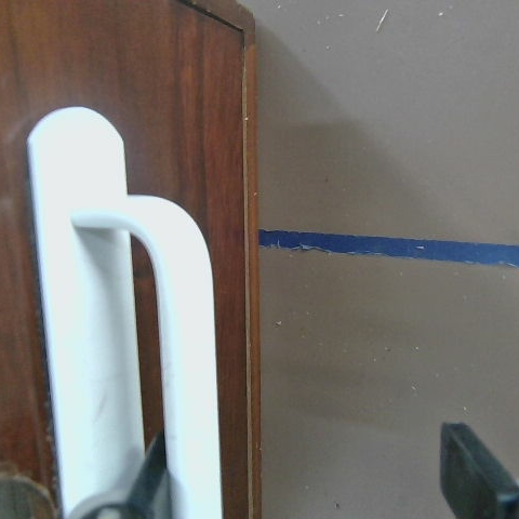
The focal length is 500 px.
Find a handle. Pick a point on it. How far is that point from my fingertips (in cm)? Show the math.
Where the fingertips would meet: pixel (312, 442), depth: about 16.0 cm
Handle: pixel (85, 215), depth: about 12.2 cm
Forward = object depth - fingertip depth = 12.2 - 16.0 = -3.8 cm
Right of the fingertips: about -5.8 cm
Down from the fingertips: about -6.9 cm
Total distance = sqrt(forward^2 + right^2 + down^2) = sqrt((-3.8)^2 + (-5.8)^2 + (-6.9)^2) = 9.8 cm
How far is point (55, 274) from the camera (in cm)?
12.2
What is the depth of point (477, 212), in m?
0.23
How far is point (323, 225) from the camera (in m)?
0.27
